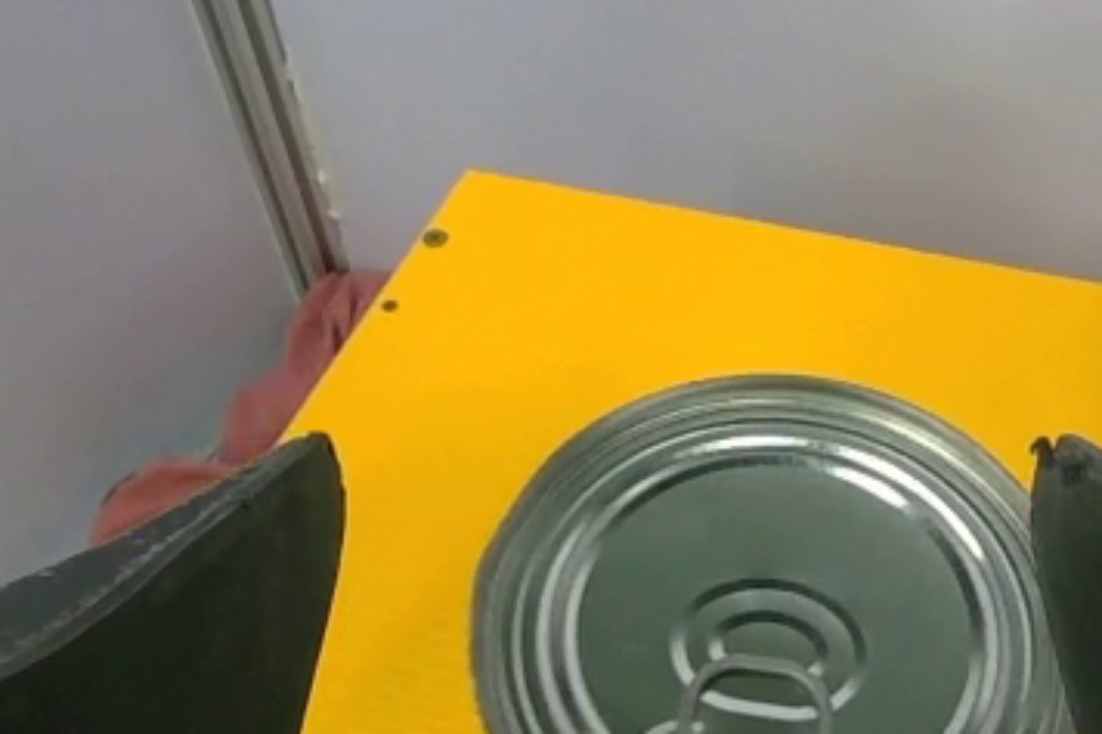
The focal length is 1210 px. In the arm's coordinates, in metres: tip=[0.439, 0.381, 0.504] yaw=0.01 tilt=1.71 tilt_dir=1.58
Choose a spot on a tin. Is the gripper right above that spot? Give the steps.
Tin: pixel (769, 685)
Where the gripper would land: (688, 623)
Offset right in the image ≈ 0.011 m
Offset up in the image ≈ -0.009 m
Image right, in the arm's axes = (cos(yaw), sin(yaw)) = (cos(0.01), sin(0.01)) = (1.000, 0.010)
Image up, in the arm's axes = (-sin(yaw), cos(yaw)) = (-0.010, 1.000)
Move = offset right × image right + offset up × image up = 0.011 × (1.000, 0.010) + (-0.009) × (-0.010, 1.000) = (0.011, -0.009) m
Target = tip + move = (0.439, 0.381) + (0.011, -0.009) = (0.450, 0.372) m
Distance to move = √(0.011² + (-0.009)²) = 0.014 m
Lined up (within 0.02 m)? 0.014 < 0.02, so yes
